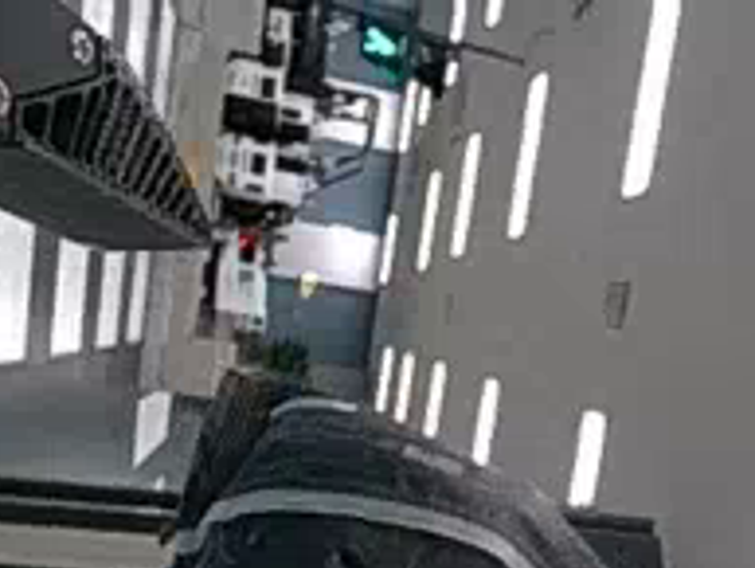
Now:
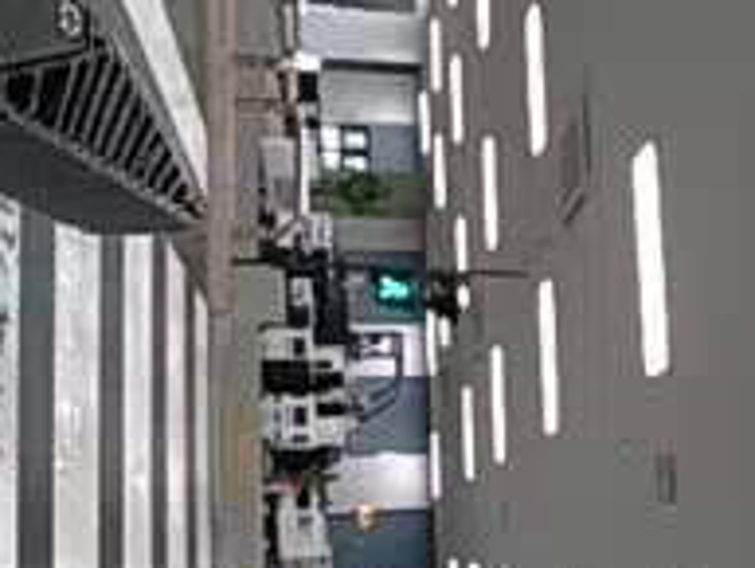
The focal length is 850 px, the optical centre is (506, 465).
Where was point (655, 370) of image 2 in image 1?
[632, 190]
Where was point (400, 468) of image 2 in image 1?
[352, 244]
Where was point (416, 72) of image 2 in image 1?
out of view
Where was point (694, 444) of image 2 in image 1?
[653, 274]
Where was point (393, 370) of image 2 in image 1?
[362, 137]
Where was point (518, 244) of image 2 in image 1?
[519, 26]
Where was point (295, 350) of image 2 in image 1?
[263, 90]
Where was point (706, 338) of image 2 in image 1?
[690, 168]
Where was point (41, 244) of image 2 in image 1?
out of view
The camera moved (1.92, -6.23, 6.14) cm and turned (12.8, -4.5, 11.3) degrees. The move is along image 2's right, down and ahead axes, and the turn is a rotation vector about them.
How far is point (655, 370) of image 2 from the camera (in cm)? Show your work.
Match in image 1: (632, 190)
Lens distortion: small
Without the rotation = (632, 190) rotated by (-12.8, 4.5, -11.3) degrees = (657, 361)
Parallax in y = 361 - 370 = -9 px, too small to triangulate
Depth by eye: about 448.5 cm
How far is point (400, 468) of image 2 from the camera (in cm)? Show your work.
Match in image 1: (352, 244)
Lens distortion: small
Without the rotation = (352, 244) rotated by (-12.8, 4.5, -11.3) degrees = (403, 465)
Parallax in x = 403 - 400 = 3 px, too small to triangulate
Depth by eye: about 1025.3 cm
